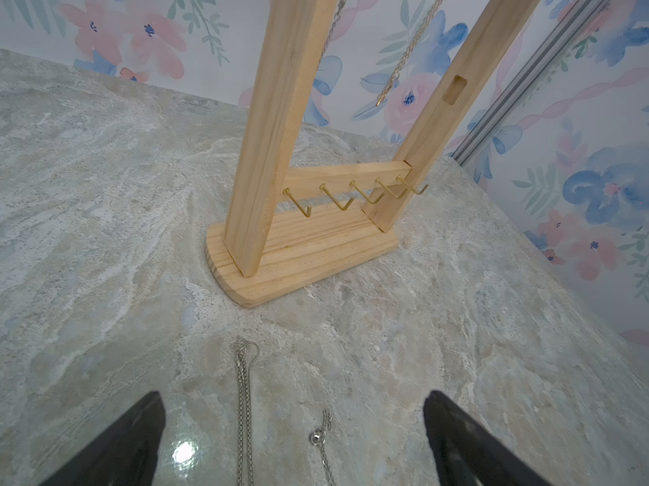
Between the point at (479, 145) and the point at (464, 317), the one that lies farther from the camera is the point at (479, 145).
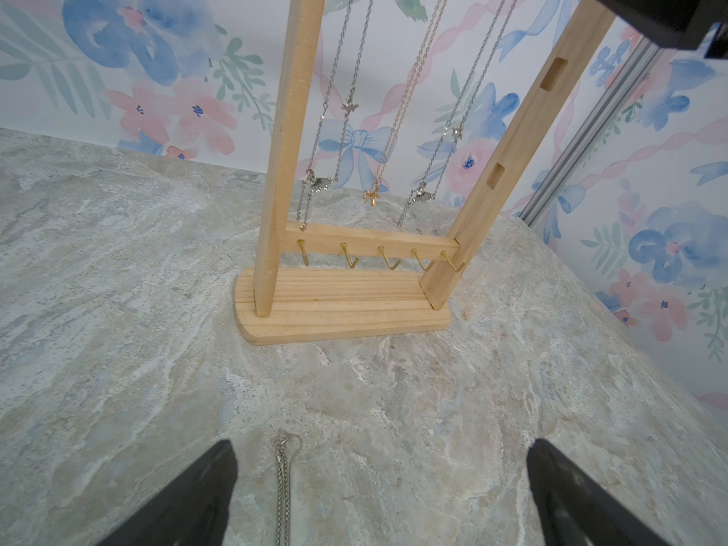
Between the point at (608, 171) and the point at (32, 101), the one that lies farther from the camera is the point at (608, 171).
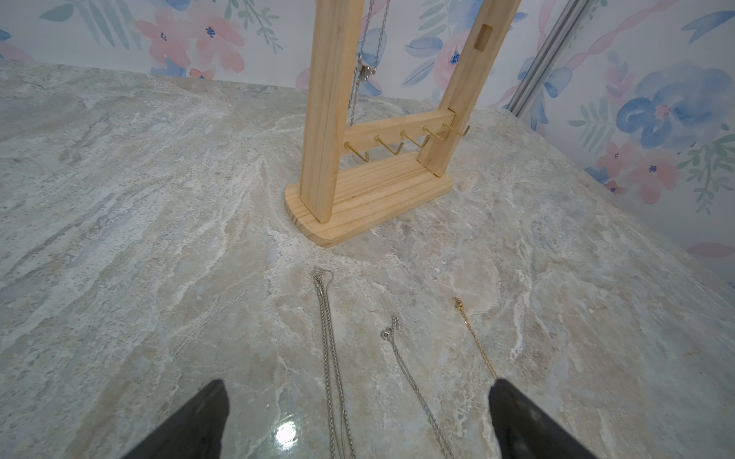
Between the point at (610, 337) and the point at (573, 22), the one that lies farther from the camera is the point at (573, 22).
